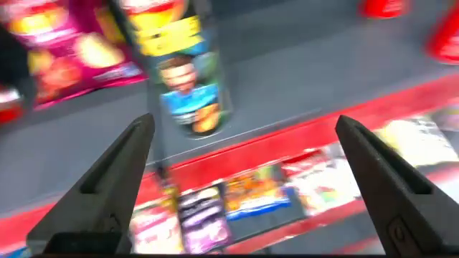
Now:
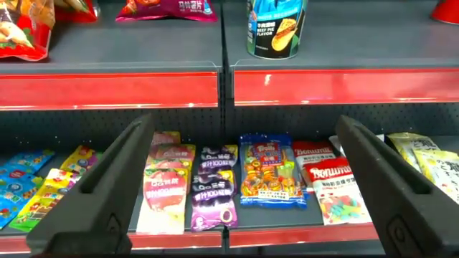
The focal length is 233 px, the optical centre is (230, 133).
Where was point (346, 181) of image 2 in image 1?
[321, 171]
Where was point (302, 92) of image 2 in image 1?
[241, 165]
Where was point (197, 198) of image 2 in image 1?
[187, 224]
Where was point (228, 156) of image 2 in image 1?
hidden
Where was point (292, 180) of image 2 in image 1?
[270, 181]
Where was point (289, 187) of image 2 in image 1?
[268, 190]
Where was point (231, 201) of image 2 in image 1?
[219, 218]
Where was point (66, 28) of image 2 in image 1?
out of view
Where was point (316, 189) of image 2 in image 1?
[294, 183]
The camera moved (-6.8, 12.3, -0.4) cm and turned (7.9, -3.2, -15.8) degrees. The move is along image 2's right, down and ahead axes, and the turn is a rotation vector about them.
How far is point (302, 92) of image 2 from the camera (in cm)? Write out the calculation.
Match in image 1: (241, 165)
Lens distortion: small
Corrected for the turn = (241, 165) rotated by (-7.9, 3.2, 15.8) degrees = (241, 202)
Shift in y = 202 - 92 = 110 px
Pixels from centre = 202 - 133 = 69 px
Depth = (focal length * move down - pixels from centre * move ahead) / shift = (233 * 12.3 - 69 * (-0.4)) / 110 = (2865.9 - (-27.6)) / 110 = 2893.5 / 110 = 26.3 cm
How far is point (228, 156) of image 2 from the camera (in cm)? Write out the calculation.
Match in image 1: hidden, so can't triangulate
Depth by eye ≈ 67.6 cm
